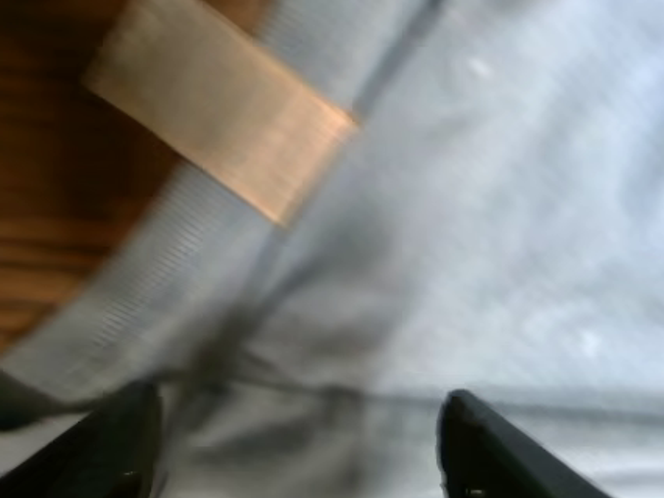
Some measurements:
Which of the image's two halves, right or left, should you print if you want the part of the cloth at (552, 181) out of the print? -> left
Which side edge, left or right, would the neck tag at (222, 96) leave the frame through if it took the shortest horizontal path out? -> left
